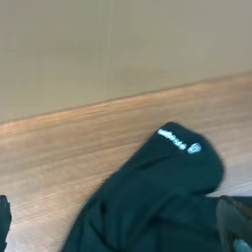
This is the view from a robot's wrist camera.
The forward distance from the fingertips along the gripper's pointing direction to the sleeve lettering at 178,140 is 25.0 centimeters.
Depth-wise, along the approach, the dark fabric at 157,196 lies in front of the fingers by 15.9 centimeters.
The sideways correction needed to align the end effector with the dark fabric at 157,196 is 5.6 centimeters to the right.
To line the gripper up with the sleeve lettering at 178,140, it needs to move 10.2 centimeters to the right.
